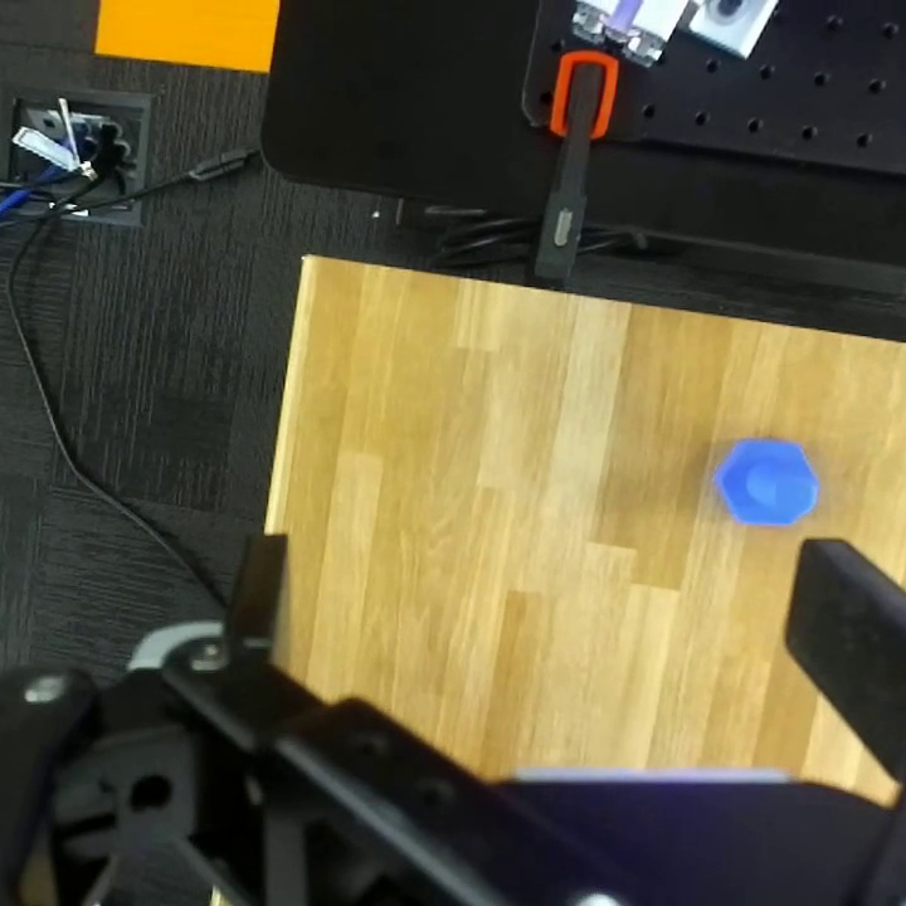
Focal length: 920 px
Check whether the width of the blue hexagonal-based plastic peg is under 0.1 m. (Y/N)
Y

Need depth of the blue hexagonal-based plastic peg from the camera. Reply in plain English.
0.468 m or so.

